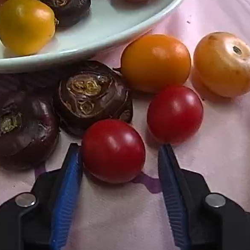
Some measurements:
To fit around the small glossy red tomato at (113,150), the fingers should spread 1.1 inches.
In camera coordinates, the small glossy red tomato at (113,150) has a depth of 4.3 inches.
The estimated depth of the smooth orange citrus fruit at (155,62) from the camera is 5.5 inches.
